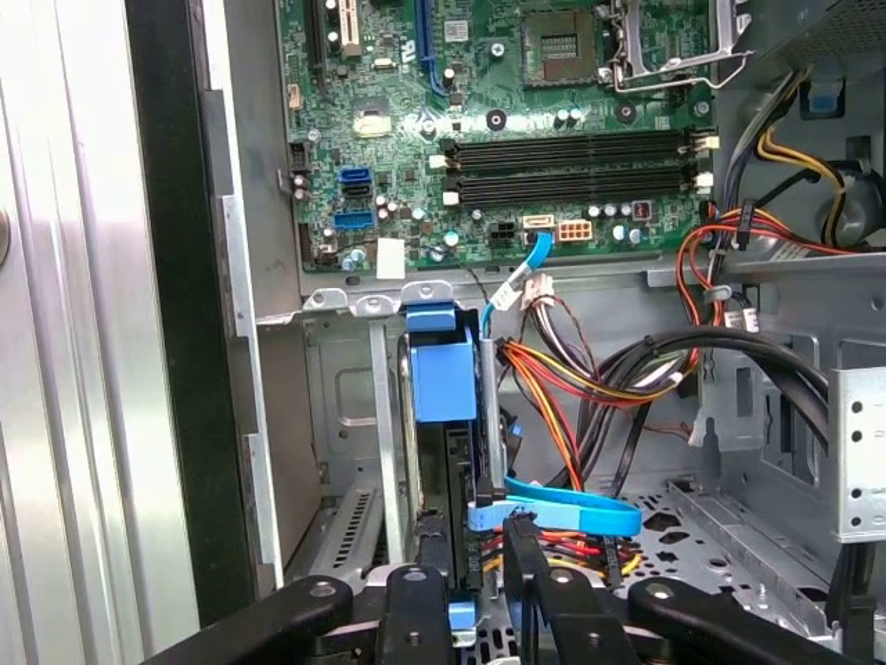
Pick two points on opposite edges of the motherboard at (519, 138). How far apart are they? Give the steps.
True size ≈ 24.2 cm
Opposite edges: (288, 138), (715, 138)
Size in the image = 715 - 288 = 427 px
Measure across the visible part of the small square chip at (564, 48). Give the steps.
True size ≈ 4.1 cm
Opposite edges: (524, 50), (595, 47)
Size in the image = sqrt((595 - 524)^2 + (50 - 47)^2) = 71 px
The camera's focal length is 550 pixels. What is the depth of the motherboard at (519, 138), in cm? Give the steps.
Depth = focal length * true size / size in the image = 550 * 24.2 / 427 = 31.2 cm
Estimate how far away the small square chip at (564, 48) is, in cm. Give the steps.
Depth = focal length * true size / size in the image = 550 * 4.1 / 71 = 31.8 cm
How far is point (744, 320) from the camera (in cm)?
29.2
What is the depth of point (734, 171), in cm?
31.3
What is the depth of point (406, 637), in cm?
8.9
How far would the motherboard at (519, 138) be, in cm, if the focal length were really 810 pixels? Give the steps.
Depth = focal length * true size / size in the image = 810 * 24.2 / 427 = 45.9 cm
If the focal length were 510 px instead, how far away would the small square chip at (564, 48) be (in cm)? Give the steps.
Depth = focal length * true size / size in the image = 510 * 4.1 / 71 = 29.5 cm
